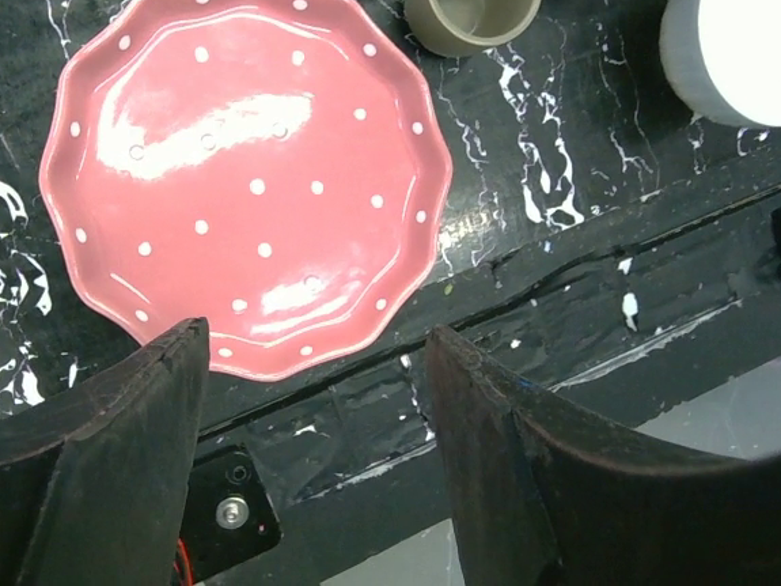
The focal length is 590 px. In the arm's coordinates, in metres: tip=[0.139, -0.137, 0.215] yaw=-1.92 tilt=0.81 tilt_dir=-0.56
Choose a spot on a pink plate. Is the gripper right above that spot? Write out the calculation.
Pink plate: pixel (243, 177)
Going straight down, the gripper lands at: (255, 274)
Offset right in the image ≈ -0.005 m
Offset up in the image ≈ 0.048 m
Image right, in the arm's axes = (cos(yaw), sin(yaw)) = (cos(-1.92), sin(-1.92)) = (-0.342, -0.940)
Image up, in the arm's axes = (-sin(yaw), cos(yaw)) = (0.940, -0.342)
Move = offset right * image right + offset up * image up = -0.005 * (-0.342, -0.940) + 0.048 * (0.940, -0.342) = (0.047, -0.012) m
Goal = tip + move = (0.139, -0.137) + (0.047, -0.012) = (0.186, -0.149) m
Length of the move = sqrt(0.047^2 + (-0.012)^2) = 0.049 m
Lined up (within 0.02 m)? 0.049 >= 0.02, so no
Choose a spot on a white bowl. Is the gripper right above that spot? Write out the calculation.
White bowl: pixel (768, 11)
Going straight down, the gripper lands at: (255, 274)
Offset right in the image ≈ 0.292 m
Offset up in the image ≈ 0.145 m
Image right, in the arm's axes = (cos(yaw), sin(yaw)) = (cos(-1.92), sin(-1.92)) = (-0.342, -0.940)
Image up, in the arm's axes = (-sin(yaw), cos(yaw)) = (0.940, -0.342)
Move = offset right * image right + offset up * image up = 0.292 * (-0.342, -0.940) + 0.145 * (0.940, -0.342) = (0.036, -0.324) m
Goal = tip + move = (0.139, -0.137) + (0.036, -0.324) = (0.175, -0.461) m
Length of the move = sqrt(0.036^2 + (-0.324)^2) = 0.326 m
Lined up (within 0.02 m)? 0.326 >= 0.02, so no
